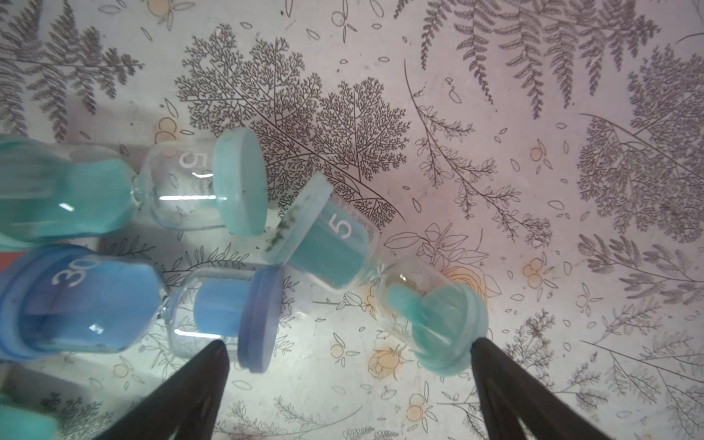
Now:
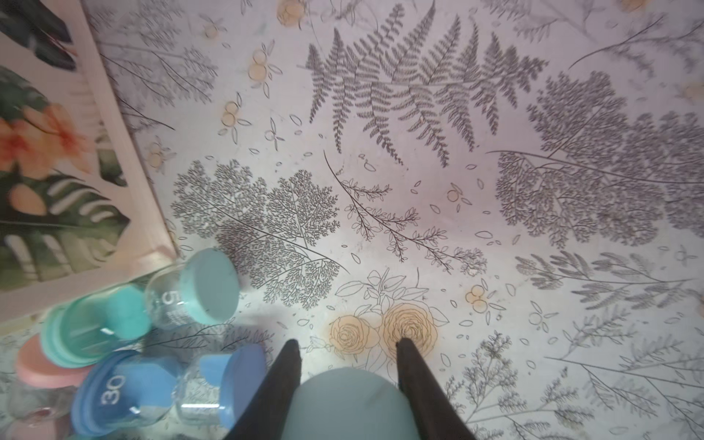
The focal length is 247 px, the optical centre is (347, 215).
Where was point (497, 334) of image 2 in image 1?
[544, 313]
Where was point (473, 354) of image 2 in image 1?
[517, 330]
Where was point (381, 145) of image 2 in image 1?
[473, 73]
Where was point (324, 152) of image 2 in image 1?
[404, 62]
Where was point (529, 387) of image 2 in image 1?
[560, 369]
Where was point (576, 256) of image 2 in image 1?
[632, 243]
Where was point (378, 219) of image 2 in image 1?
[451, 163]
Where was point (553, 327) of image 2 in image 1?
[595, 311]
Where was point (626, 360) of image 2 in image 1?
[646, 351]
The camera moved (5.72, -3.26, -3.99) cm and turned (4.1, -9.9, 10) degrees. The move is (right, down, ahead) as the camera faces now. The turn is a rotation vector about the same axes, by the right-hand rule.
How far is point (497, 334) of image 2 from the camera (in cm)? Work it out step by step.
In image 1: (544, 313)
Lens distortion: small, but non-square pixels can throw off triangulation
Depth by eye ~ 17.0 cm
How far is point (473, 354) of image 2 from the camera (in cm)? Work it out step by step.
In image 1: (517, 330)
Lens distortion: small, but non-square pixels can throw off triangulation
Depth by eye ~ 17.1 cm
